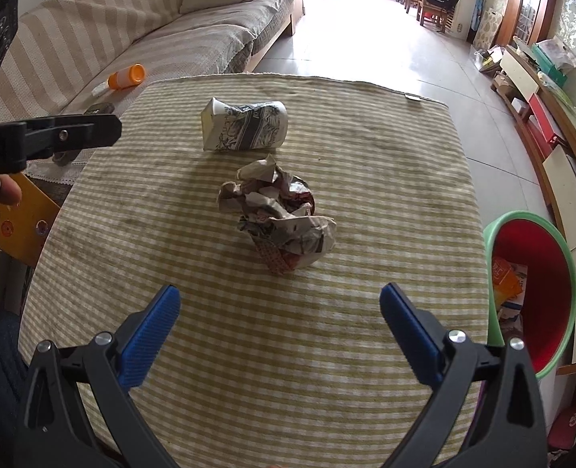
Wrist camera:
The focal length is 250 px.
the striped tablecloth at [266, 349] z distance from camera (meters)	0.179
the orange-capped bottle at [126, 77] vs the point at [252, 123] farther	orange-capped bottle at [126, 77]
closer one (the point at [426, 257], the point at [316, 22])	point at [426, 257]
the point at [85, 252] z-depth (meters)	0.219
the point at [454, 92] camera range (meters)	1.054
